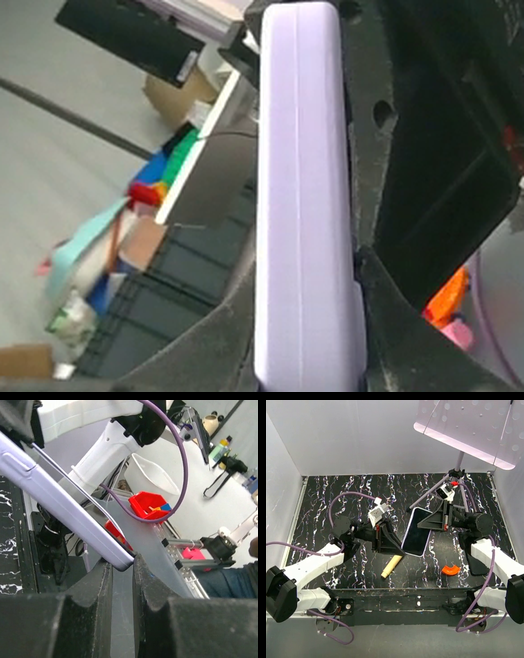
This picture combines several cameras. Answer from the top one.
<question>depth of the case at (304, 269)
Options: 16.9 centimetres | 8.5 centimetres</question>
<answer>8.5 centimetres</answer>
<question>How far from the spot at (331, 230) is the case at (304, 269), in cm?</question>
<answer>0.6 centimetres.</answer>
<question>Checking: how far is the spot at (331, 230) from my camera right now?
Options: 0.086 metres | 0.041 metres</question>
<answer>0.086 metres</answer>
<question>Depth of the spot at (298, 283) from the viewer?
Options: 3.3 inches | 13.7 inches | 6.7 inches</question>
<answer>3.3 inches</answer>
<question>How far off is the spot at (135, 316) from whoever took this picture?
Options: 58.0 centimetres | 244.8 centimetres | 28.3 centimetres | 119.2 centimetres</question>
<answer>244.8 centimetres</answer>
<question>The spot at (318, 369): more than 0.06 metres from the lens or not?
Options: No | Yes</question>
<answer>Yes</answer>
